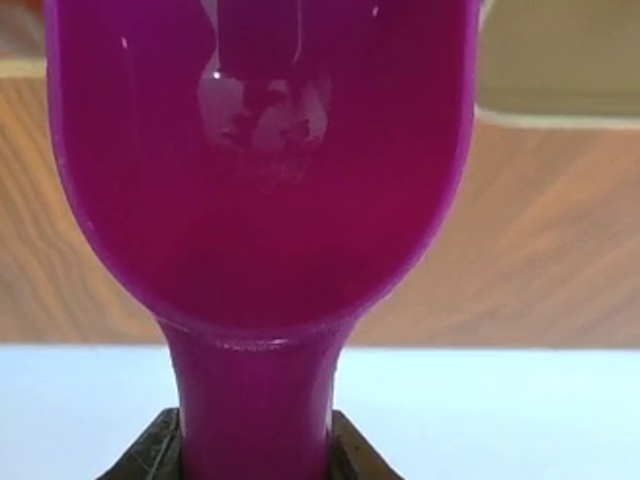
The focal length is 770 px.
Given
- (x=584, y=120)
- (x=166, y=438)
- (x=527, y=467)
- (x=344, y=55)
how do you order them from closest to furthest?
(x=344, y=55), (x=166, y=438), (x=584, y=120), (x=527, y=467)

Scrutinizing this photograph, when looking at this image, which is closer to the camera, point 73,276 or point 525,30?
point 525,30

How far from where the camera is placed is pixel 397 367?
0.588 meters

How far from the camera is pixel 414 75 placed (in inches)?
3.83

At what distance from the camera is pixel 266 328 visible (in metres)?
0.098

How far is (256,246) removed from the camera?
98 mm

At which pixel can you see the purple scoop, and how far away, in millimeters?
[258,79], 96 millimeters

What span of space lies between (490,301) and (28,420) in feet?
1.035

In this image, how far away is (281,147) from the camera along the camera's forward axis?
0.098m

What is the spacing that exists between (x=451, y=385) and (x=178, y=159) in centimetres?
52.6

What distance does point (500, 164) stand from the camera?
0.300 m

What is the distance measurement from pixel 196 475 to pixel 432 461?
0.489 m

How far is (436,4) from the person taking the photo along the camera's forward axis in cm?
9.6

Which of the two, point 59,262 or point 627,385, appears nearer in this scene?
point 59,262

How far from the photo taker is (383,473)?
0.102m

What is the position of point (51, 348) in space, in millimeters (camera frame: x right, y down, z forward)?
(-189, 76, 525)

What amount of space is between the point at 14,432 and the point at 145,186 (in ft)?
1.521

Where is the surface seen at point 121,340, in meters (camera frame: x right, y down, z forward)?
(-0.125, 0.063, 0.472)
